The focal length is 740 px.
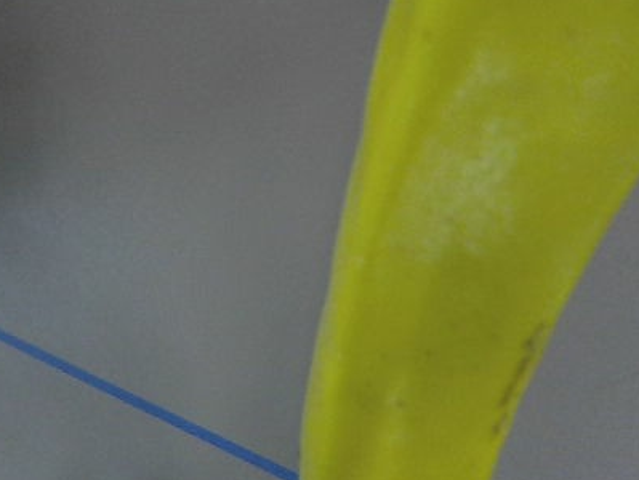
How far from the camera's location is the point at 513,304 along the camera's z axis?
0.374 ft

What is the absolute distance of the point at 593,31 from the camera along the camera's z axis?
9.7 cm

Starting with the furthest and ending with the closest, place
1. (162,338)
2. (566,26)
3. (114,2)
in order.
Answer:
1. (162,338)
2. (114,2)
3. (566,26)

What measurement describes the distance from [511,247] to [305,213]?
308mm

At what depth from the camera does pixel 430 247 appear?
0.112m

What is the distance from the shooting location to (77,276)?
51.3 cm

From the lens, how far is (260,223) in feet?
1.411

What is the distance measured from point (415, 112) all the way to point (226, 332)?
378mm

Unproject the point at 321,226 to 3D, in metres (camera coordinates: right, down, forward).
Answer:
(0.001, -0.008, 0.413)

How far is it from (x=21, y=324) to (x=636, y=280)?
1.405ft

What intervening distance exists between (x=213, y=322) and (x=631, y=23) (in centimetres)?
39.9

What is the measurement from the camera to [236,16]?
39.0cm

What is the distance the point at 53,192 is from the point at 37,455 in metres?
0.237

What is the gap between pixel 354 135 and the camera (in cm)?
38.5

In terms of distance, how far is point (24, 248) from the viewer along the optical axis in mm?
526

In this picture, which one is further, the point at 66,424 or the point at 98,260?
the point at 66,424

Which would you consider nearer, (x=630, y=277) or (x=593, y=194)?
(x=593, y=194)

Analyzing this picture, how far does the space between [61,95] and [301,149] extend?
0.559 ft

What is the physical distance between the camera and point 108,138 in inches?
18.03

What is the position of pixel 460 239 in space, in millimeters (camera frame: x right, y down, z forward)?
(21, 0, 110)

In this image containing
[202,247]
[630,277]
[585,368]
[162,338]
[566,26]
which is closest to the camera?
[566,26]

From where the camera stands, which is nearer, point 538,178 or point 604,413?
point 538,178

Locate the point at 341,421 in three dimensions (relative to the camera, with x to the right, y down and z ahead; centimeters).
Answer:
(0.4, 3.1, 12.7)
